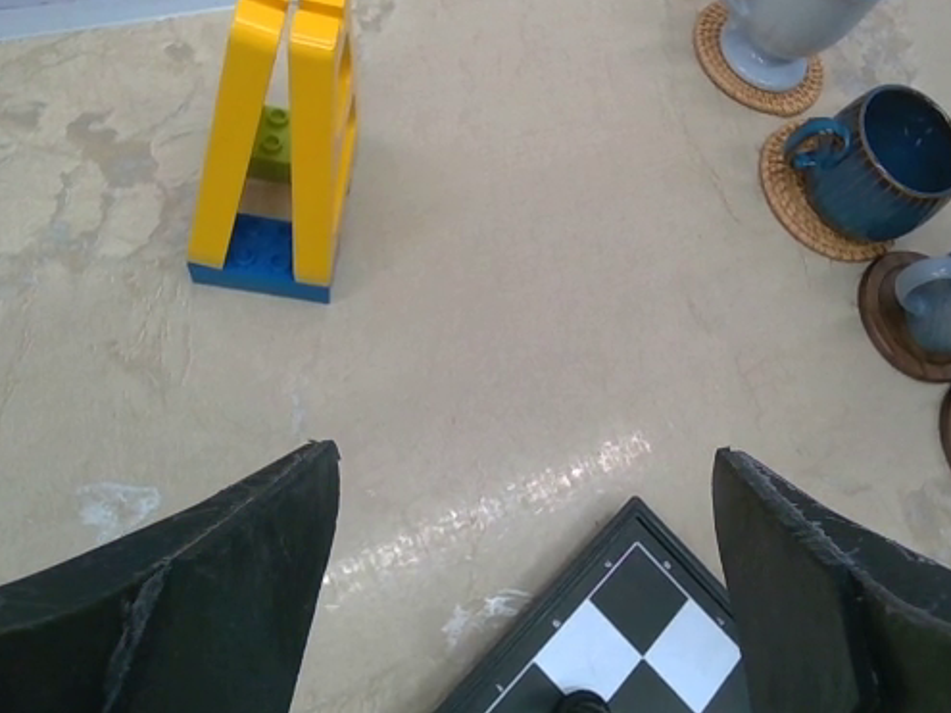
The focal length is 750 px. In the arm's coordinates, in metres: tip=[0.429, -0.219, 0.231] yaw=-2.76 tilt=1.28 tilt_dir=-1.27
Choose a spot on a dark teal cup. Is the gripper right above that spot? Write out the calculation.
Dark teal cup: pixel (913, 162)
Going straight down, the gripper lands at: (421, 587)
Offset right in the picture: about 0.283 m
Offset up in the picture: about 0.258 m
Picture right, in the arm's axes = (cos(yaw), sin(yaw)) = (cos(-2.76), sin(-2.76)) = (-0.928, -0.372)
Picture up, in the arm's axes = (-sin(yaw), cos(yaw)) = (0.372, -0.928)
Move = offset right * picture right + offset up * picture up = 0.283 * (-0.928, -0.372) + 0.258 * (0.372, -0.928) = (-0.167, -0.345) m
Target = tip + move = (0.429, -0.219) + (-0.167, -0.345) = (0.262, -0.564) m
Distance to move = sqrt((-0.167)^2 + (-0.345)^2) = 0.383 m
Lined up (within 0.02 m)? 0.383 >= 0.02, so no
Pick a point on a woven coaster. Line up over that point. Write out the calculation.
Woven coaster: pixel (786, 104)
Going straight down, the gripper lands at: (421, 587)
Offset right in the picture: about 0.220 m
Offset up in the picture: about 0.318 m
Picture right, in the arm's axes = (cos(yaw), sin(yaw)) = (cos(-2.76), sin(-2.76)) = (-0.928, -0.372)
Picture up, in the arm's axes = (-sin(yaw), cos(yaw)) = (0.372, -0.928)
Move = offset right * picture right + offset up * picture up = 0.220 * (-0.928, -0.372) + 0.318 * (0.372, -0.928) = (-0.086, -0.377) m
Target = tip + move = (0.429, -0.219) + (-0.086, -0.377) = (0.343, -0.596) m
Distance to move = sqrt((-0.086)^2 + (-0.377)^2) = 0.387 m
Lined up before moving (within 0.02 m)? 0.387 >= 0.02, so no
